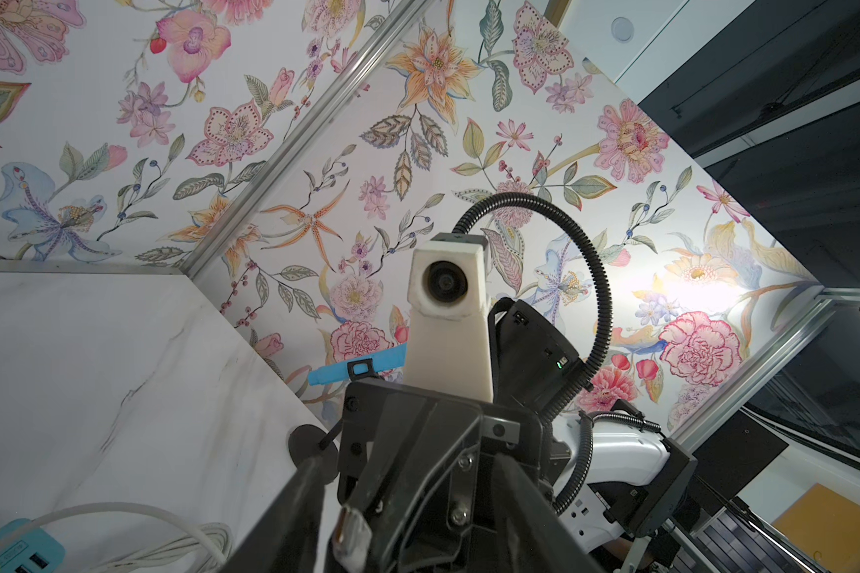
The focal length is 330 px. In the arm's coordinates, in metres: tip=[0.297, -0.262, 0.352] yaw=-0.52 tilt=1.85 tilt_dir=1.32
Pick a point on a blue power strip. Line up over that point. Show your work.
Blue power strip: pixel (34, 556)
Going straight down, the gripper lands at: (363, 528)
Error right in the image ≈ -0.105 m
Error up in the image ≈ 0.145 m, ignoring height (the point only appears below the landing spot because of the viewpoint)
Image right, in the arm's axes = (cos(yaw), sin(yaw)) = (cos(-0.52), sin(-0.52)) = (0.868, -0.497)
Image up, in the arm's axes = (-sin(yaw), cos(yaw)) = (0.497, 0.868)
Move = error right × image right + error up × image up = -0.105 × (0.868, -0.497) + 0.145 × (0.497, 0.868) = (-0.019, 0.178) m
Goal = tip + move = (0.297, -0.262) + (-0.019, 0.178) = (0.278, -0.084) m
Distance to move = √((-0.019)² + 0.178²) = 0.179 m
Lined up already (within 0.02 m)? 0.179 ≥ 0.02, so no
